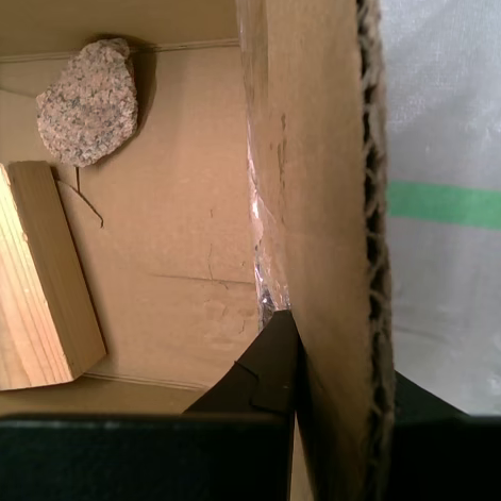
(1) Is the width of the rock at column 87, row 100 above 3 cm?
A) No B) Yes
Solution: B
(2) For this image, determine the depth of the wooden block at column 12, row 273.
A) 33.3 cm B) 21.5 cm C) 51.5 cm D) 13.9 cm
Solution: B
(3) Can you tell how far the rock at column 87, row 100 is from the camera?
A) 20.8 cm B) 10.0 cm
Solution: A
